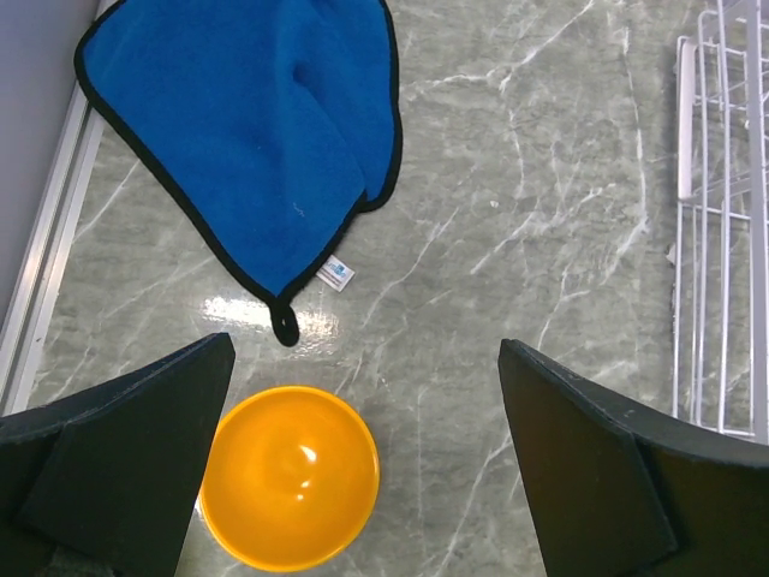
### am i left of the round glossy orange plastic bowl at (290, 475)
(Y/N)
N

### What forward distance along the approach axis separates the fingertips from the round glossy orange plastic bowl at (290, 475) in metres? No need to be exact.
0.03 meters

